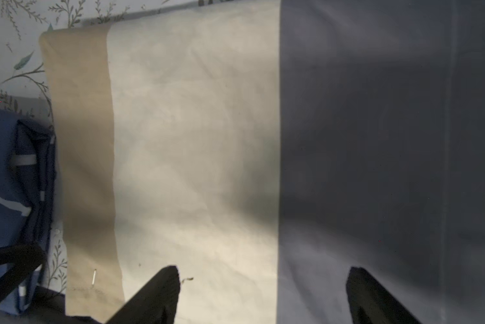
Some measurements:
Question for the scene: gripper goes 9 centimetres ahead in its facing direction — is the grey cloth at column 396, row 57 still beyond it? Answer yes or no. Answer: no
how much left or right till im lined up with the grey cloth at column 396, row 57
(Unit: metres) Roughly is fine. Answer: 0.06 to the right
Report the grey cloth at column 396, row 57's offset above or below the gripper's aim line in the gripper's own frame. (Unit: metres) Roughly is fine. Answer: 0.08 up
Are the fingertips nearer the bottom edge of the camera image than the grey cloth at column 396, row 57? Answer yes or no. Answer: yes
